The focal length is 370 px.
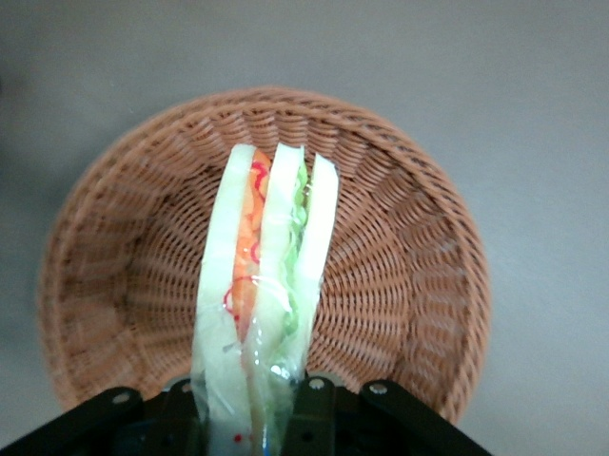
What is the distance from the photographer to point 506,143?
29.0cm

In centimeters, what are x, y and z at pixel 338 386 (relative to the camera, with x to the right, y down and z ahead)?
(1.0, 5.0, 11.9)

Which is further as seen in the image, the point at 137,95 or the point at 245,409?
the point at 137,95

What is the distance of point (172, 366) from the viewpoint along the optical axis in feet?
0.921

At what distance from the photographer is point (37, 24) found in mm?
267

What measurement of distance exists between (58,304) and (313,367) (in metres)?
0.182

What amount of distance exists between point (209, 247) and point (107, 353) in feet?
0.630

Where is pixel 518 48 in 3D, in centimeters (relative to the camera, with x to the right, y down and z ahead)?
(16.3, -14.3, 28.4)

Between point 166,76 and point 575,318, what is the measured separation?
0.380 metres

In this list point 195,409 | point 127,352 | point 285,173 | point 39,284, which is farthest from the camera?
point 127,352

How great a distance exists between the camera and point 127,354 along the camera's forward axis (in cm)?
27.3

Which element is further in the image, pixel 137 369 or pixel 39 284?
pixel 137 369

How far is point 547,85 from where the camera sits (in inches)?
11.31

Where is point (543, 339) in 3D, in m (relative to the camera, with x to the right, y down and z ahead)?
(0.197, 0.089, 0.306)

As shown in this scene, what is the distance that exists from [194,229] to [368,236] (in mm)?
129

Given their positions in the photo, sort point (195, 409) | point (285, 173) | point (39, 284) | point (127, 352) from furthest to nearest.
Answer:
point (127, 352)
point (39, 284)
point (285, 173)
point (195, 409)

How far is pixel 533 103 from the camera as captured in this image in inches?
11.33

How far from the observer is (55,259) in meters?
0.231

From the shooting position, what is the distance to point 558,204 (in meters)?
0.296

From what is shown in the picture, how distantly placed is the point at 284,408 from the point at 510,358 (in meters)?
0.266

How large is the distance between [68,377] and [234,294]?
0.629 ft

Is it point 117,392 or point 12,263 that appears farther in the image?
point 12,263

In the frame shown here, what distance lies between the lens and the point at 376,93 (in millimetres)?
282
